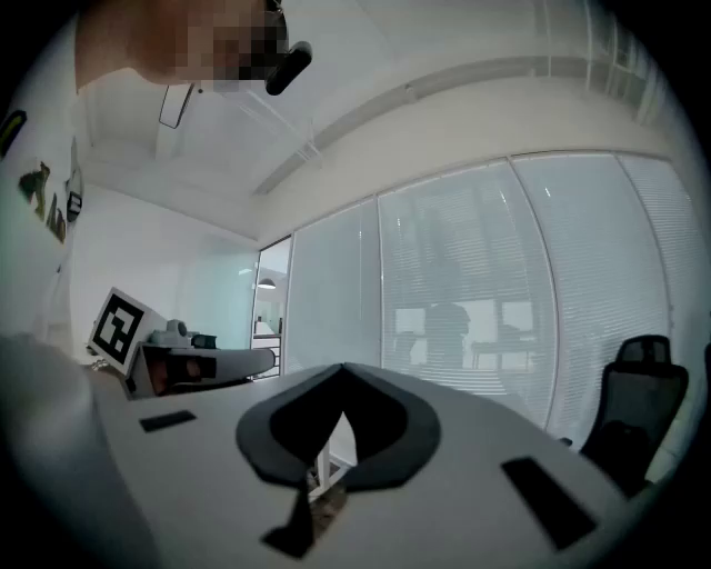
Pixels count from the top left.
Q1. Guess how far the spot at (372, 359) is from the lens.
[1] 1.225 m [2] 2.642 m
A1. [1]

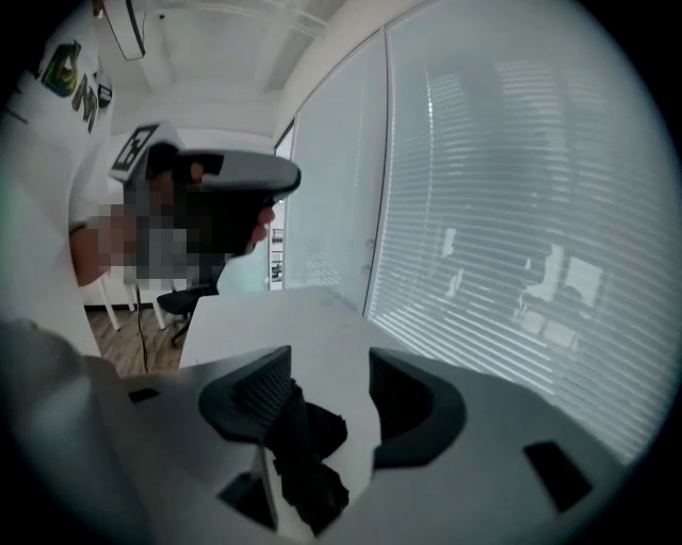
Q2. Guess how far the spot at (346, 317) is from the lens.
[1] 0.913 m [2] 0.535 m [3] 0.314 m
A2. [2]

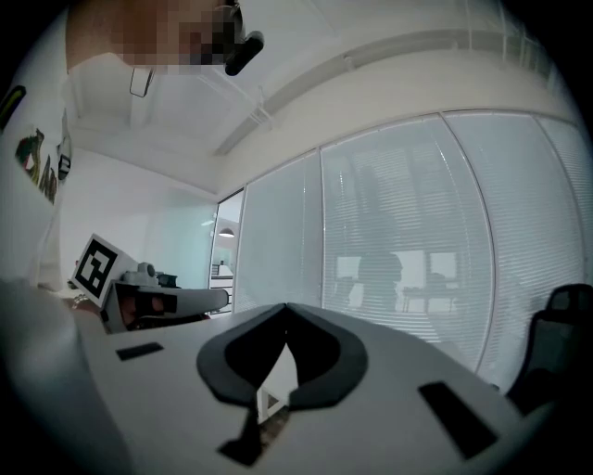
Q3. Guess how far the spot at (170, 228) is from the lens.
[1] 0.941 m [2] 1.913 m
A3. [2]

